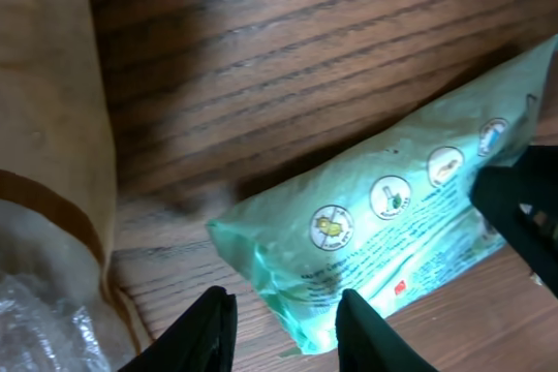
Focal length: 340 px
**What is the distance between the camera and the tan Pantree pouch at (33, 190)?**
2.9 inches

**What tool-frame translation puts the tip on the teal packet at (370, 226)?**
1.1 inches right, then 0.7 inches up, then 0.5 inches forward

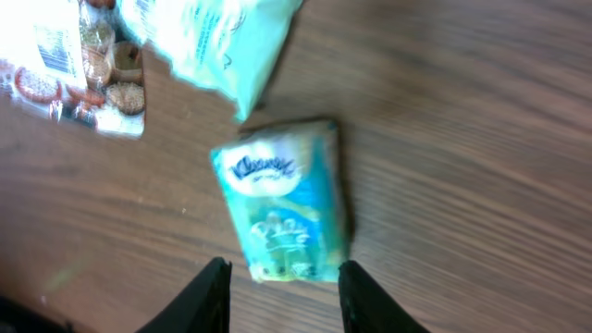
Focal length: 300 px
**What is the distance between the camera and the mint-green packet at (218, 37)?**
4.4 inches

**What tool-frame translation puts the tip on the teal packet at (274, 166)?**
0.3 inches left, then 0.8 inches up, then 1.6 inches forward

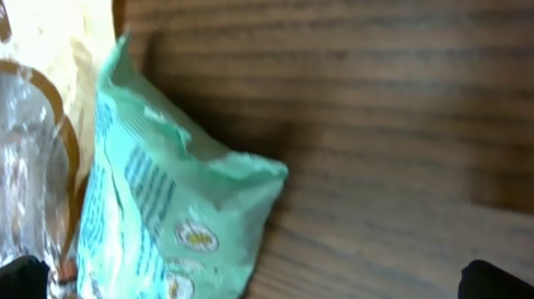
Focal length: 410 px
**What is the distance between the camera and the mint-green packet at (182, 194)?**
4.2 inches

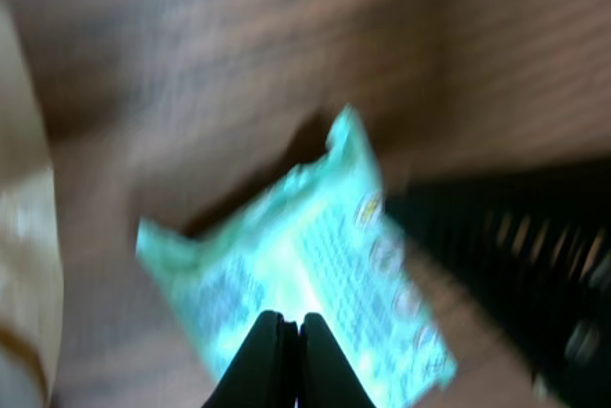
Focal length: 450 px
**What is the distance between the camera and the teal packet at (304, 256)?**
5.8 inches

